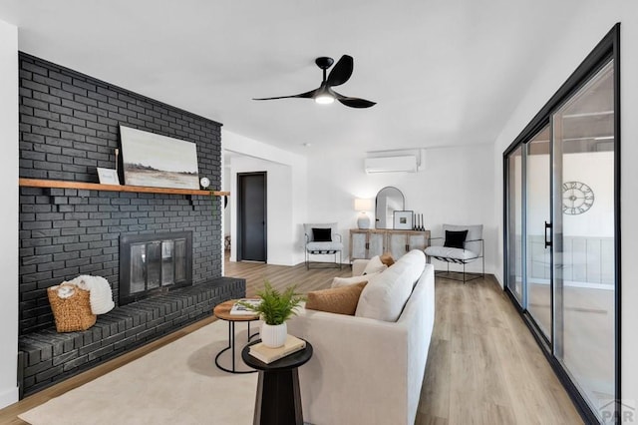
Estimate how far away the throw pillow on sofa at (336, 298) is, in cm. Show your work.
Edges: (305, 307), (366, 282)
Actual size ≈ 39.9 cm
Size in the image = sqrt((366 - 305)^2 + (307 - 282)^2) = 66 px
Focal length ≈ 340 px
Distance = focal length * actual size / size in the image = 340 * 39.9 / 66 = 205.5 cm
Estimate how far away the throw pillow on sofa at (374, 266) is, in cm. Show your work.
Edges: (362, 274), (382, 260)
Actual size ≈ 21.6 cm
Size in the image = sqrt((382 - 362)^2 + (274 - 260)^2) = 24 px
Distance = focal length * actual size / size in the image = 340 * 21.6 / 24 = 306.0 cm
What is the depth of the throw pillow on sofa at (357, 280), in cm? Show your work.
Edges: (332, 281), (378, 274)
Actual size ≈ 34.0 cm
Size in the image = sqrt((378 - 332)^2 + (281 - 274)^2) = 47 px
Distance = focal length * actual size / size in the image = 340 * 34.0 / 47 = 246.0 cm
